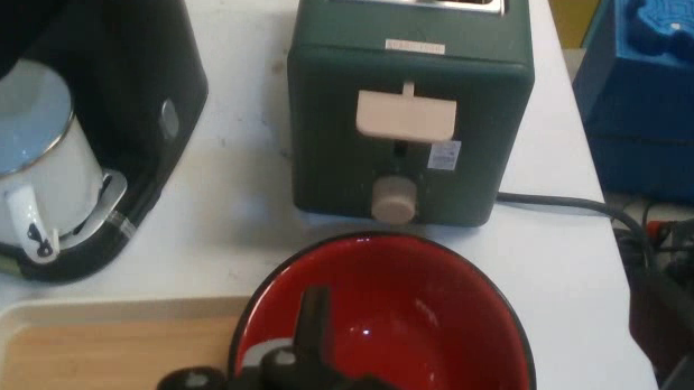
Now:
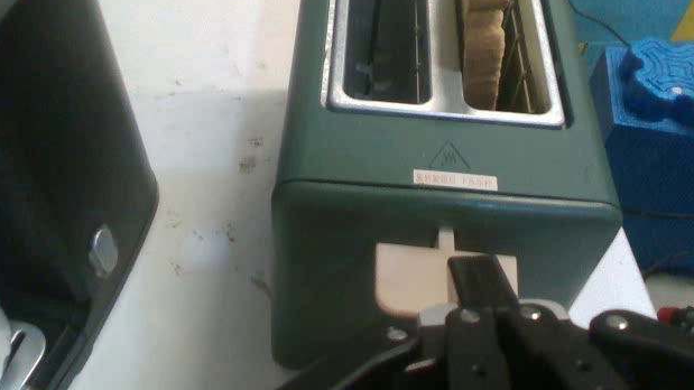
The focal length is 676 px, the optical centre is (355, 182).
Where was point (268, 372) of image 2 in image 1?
[292, 217]
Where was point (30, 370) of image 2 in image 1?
[117, 200]
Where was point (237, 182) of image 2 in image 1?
[269, 80]
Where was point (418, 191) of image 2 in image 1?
[388, 54]
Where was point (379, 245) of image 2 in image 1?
[360, 91]
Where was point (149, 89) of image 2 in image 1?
[200, 7]
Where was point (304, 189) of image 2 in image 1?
[309, 52]
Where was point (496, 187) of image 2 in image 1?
[443, 52]
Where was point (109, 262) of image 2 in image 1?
[172, 129]
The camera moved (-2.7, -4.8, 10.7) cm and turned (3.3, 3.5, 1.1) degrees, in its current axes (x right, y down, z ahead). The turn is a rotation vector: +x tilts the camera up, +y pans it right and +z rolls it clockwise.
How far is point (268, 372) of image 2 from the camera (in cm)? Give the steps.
Same point in image 1: (292, 217)
Lens distortion: small
Without the rotation = (292, 217) rotated by (-3.3, -3.5, -1.1) degrees = (251, 258)
Parallax in y = 258 - 372 = -114 px
Pixels from centre = 258 - 182 = 76 px
Depth = (focal length * move down - pixels from centre * move ahead) / parallax = (676 * (-4.8) - 76 * 10.7) / (-114) = (-3244.8 - 813.2) / (-114) = -4058 / (-114) = 35.6 cm
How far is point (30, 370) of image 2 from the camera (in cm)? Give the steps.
Same point in image 1: (117, 200)
Lens distortion: small
Without the rotation = (117, 200) rotated by (-3.3, -3.5, -1.1) degrees = (69, 245)
Parallax in y = 245 - 370 = -125 px
Pixels from centre = 245 - 182 = 63 px
Depth = (focal length * move down - pixels from centre * move ahead) / parallax = (676 * (-4.8) - 63 * 10.7) / (-125) = (-3244.8 - 674.1) / (-125) = -3918.9 / (-125) = 31.4 cm
